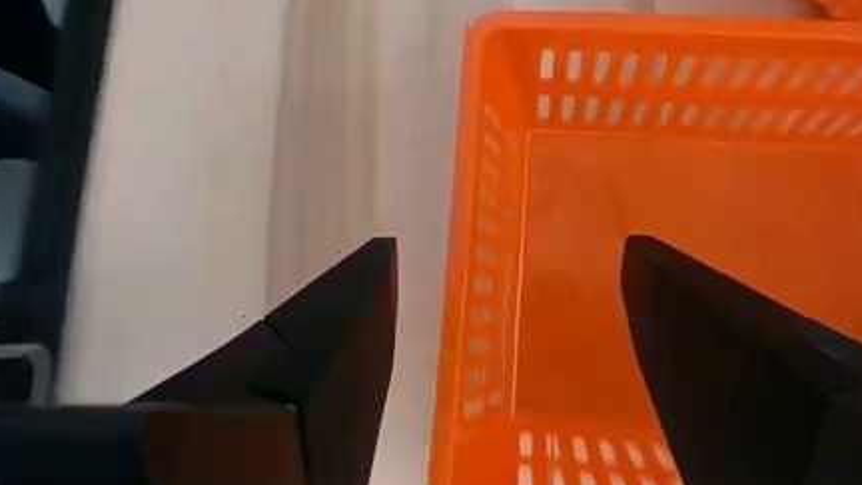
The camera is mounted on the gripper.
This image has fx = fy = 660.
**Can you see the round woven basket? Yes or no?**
No.

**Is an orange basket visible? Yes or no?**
Yes.

